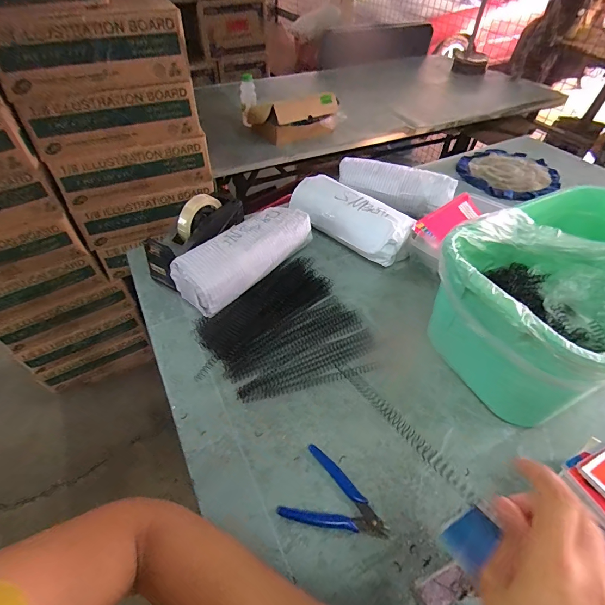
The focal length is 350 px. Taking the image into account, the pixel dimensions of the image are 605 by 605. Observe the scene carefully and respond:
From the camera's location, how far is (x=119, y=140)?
103.2cm

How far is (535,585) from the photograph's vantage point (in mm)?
189

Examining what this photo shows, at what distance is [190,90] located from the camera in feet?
3.329

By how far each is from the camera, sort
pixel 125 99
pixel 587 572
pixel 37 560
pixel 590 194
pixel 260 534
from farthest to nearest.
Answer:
1. pixel 125 99
2. pixel 590 194
3. pixel 260 534
4. pixel 37 560
5. pixel 587 572

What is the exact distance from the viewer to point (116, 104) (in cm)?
100.5

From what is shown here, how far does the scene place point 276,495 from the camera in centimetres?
42.8

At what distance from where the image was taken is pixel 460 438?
0.471m

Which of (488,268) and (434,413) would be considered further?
(488,268)

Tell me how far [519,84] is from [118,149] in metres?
2.396

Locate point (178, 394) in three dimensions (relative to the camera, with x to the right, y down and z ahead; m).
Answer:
(-0.182, 0.135, 0.522)

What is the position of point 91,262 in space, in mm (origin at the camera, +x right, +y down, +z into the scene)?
(-715, -136, 1203)

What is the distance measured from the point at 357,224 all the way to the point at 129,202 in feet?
2.662

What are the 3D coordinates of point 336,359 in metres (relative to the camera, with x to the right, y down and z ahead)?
(0.053, 0.090, 0.556)

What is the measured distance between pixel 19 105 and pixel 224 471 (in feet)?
4.361

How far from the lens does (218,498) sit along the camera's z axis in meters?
0.421

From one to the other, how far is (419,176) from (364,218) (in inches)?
7.91

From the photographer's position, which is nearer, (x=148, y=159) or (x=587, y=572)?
(x=587, y=572)

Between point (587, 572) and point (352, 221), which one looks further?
point (352, 221)

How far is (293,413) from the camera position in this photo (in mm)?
497

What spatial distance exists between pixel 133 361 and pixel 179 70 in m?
1.130

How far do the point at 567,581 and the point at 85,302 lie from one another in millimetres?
1472

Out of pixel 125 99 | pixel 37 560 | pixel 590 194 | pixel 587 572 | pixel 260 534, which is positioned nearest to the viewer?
pixel 587 572

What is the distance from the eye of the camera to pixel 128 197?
1.122 metres
